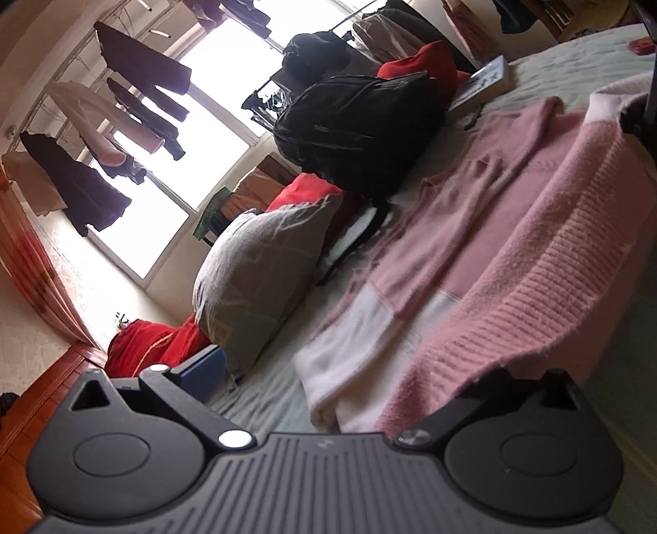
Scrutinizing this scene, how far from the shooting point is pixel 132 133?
1444mm

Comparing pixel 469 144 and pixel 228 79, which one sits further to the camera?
pixel 228 79

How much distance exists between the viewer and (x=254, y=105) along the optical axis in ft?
5.378

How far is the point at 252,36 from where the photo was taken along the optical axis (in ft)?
6.747

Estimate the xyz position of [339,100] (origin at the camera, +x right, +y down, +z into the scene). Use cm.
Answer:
(3.3, -40.7, 62.2)

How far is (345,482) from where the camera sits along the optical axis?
0.048 m

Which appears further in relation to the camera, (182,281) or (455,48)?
(182,281)

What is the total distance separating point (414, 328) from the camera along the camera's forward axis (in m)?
0.272

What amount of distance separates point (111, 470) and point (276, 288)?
0.593 m

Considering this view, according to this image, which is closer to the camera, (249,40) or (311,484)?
(311,484)

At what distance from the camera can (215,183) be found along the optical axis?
2.358m

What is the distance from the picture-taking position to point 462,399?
0.246 ft

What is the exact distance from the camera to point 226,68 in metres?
2.122

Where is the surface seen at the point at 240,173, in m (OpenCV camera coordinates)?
(-0.693, -0.846, 2.337)

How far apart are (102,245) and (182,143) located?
115.6 cm

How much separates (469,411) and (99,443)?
3.58 inches

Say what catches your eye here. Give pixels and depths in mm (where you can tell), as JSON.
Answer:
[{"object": "window", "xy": [230, 70]}, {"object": "bed", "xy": [575, 70]}, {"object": "pink sweater", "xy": [513, 230]}, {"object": "black backpack", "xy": [357, 132], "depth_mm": 557}, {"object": "grey pillow", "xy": [263, 279], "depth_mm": 641}]

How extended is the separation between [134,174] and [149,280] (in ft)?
3.053
